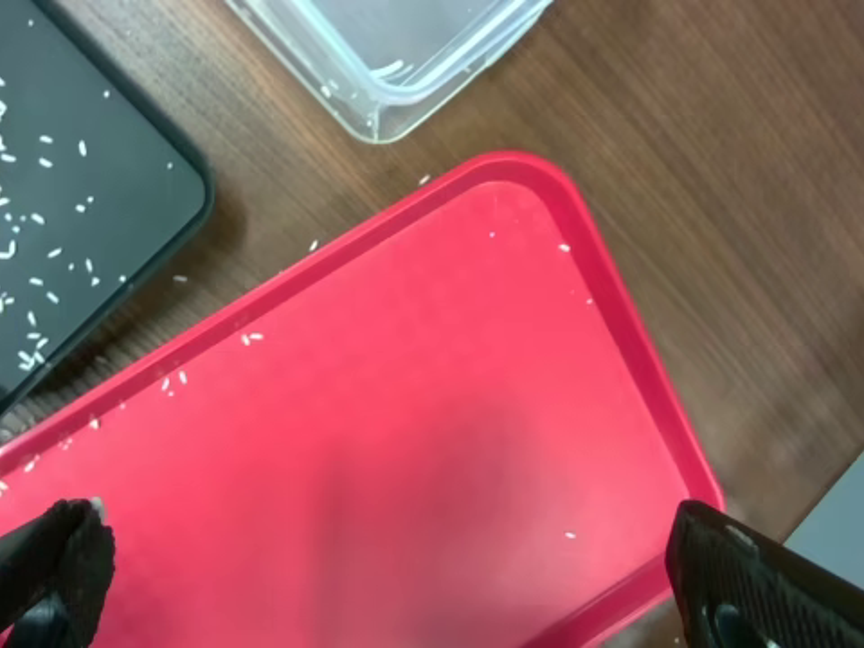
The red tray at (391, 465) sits 250 millimetres from the gripper's fingertips.
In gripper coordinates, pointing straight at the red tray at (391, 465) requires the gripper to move down.
